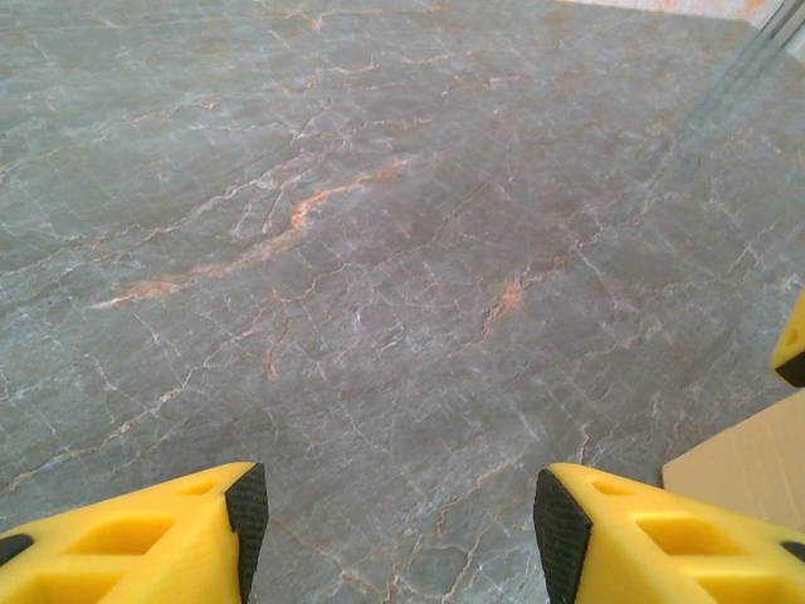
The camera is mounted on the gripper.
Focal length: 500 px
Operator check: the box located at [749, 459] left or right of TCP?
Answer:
right
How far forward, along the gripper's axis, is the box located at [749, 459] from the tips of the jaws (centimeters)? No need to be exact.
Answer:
6 centimeters
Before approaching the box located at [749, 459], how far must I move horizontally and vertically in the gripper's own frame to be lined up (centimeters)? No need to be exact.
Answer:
right by 12 centimeters, down by 5 centimeters
